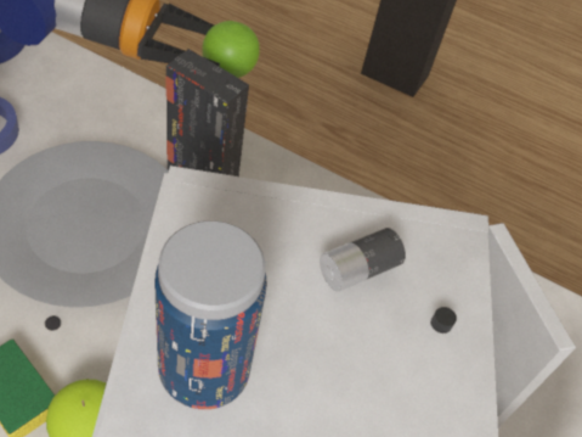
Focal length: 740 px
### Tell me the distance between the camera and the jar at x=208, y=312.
~42.2 cm.

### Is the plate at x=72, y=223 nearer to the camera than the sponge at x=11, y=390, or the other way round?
The sponge.

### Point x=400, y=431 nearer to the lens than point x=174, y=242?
No.

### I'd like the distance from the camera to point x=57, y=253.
~88.1 cm.

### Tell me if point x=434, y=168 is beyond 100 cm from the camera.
Yes.

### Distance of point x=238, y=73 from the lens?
~91.1 cm.

